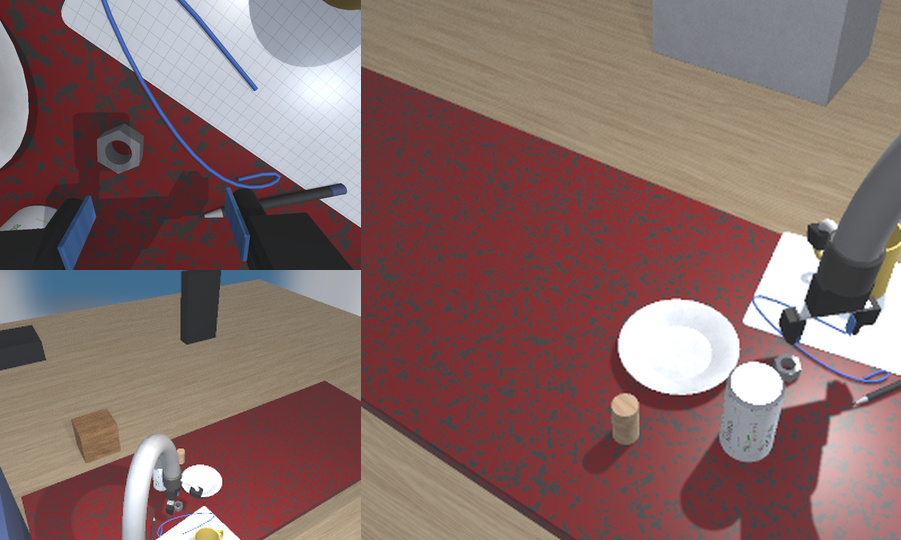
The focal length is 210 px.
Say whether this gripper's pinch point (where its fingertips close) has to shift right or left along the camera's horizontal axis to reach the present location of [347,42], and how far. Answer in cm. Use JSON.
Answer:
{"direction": "right", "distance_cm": 12.7}

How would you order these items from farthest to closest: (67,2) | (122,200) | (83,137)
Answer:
(122,200) > (83,137) > (67,2)

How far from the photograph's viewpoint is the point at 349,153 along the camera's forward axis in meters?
0.17

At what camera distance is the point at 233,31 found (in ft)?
0.47

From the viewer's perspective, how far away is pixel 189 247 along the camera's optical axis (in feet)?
0.70

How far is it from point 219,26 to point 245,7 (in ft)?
0.07

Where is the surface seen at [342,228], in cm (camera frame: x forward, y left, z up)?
(20.5, -15.9, -9.2)

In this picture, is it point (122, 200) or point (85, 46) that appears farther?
point (122, 200)

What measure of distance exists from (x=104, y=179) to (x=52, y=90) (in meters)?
0.08

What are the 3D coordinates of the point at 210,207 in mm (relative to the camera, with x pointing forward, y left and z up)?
(197, -29, -69)

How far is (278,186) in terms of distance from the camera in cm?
18.8

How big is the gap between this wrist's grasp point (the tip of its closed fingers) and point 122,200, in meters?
0.10

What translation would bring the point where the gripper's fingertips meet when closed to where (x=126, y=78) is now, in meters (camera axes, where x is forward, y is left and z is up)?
(0.047, 0.029, 0.078)

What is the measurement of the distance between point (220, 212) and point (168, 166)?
63 mm

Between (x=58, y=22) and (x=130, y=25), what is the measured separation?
1.97 inches

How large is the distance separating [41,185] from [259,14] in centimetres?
22.5

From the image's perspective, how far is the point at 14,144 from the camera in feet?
0.50

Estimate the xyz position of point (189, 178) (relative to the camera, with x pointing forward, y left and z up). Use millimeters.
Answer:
(186, -8, -39)

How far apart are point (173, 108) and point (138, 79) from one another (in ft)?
0.11

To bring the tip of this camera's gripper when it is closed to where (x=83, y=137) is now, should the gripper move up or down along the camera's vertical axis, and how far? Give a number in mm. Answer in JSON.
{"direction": "up", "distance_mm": 34}

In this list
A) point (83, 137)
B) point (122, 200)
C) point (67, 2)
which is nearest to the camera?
point (67, 2)

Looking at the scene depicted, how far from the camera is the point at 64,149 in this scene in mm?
177

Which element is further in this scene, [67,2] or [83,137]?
[83,137]

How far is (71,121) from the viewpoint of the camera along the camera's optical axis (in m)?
0.17

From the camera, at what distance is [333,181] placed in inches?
7.26

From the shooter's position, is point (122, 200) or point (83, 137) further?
point (122, 200)

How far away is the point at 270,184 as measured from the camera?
18.2 cm
